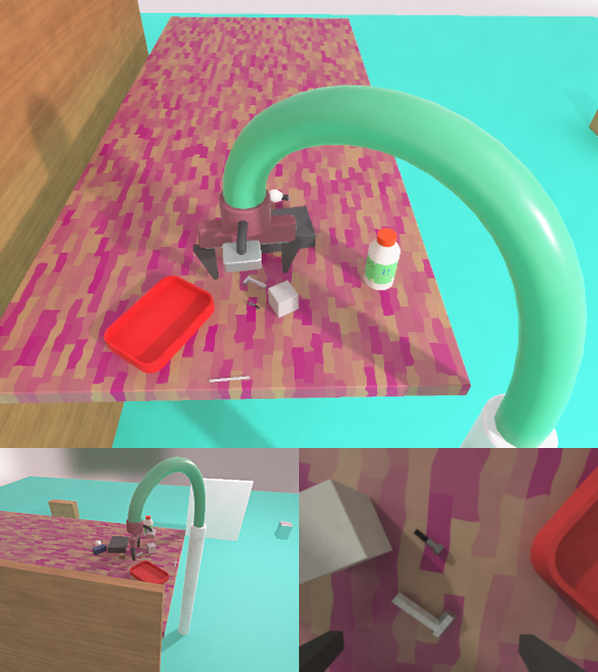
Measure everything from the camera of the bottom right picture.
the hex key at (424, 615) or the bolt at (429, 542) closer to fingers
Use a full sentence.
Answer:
For the hex key at (424, 615) versus the bolt at (429, 542), the item nearer the tool tip is the hex key.
